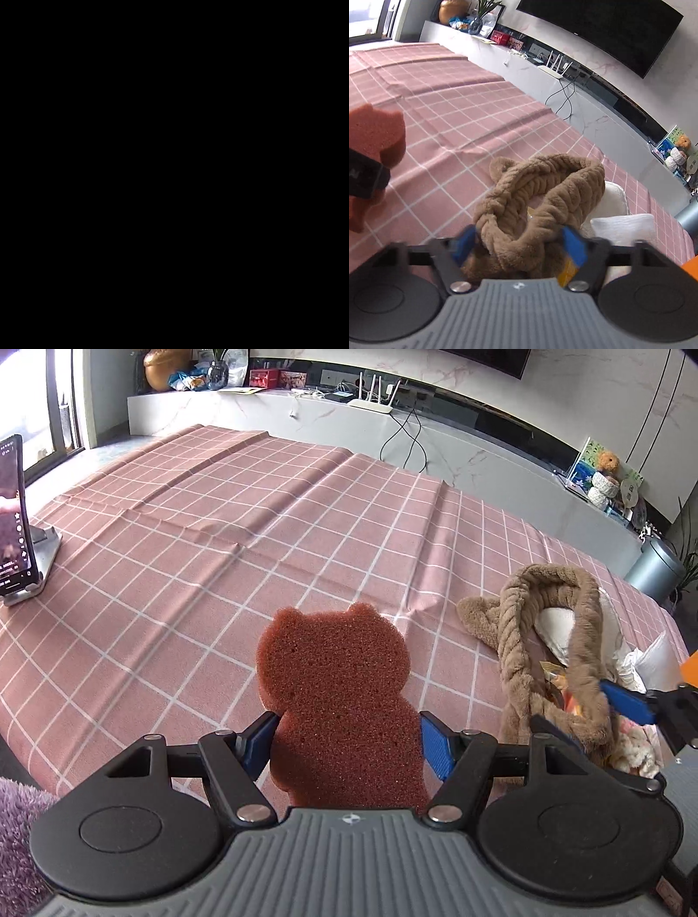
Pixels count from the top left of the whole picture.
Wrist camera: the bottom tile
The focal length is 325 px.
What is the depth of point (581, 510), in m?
1.106
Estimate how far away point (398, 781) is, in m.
0.123
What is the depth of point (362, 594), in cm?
27.6
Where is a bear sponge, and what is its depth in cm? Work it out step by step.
Location: (336, 690)
Opposite edges: (282, 717), (407, 701)
Apparent size = sqrt((407 - 282)**2 + (717 - 701)**2) = 126 px
Real size ~ 5.3 cm
Distance from the camera = focal length * real size / apparent size = 325 * 5.3 / 126 = 13.7 cm
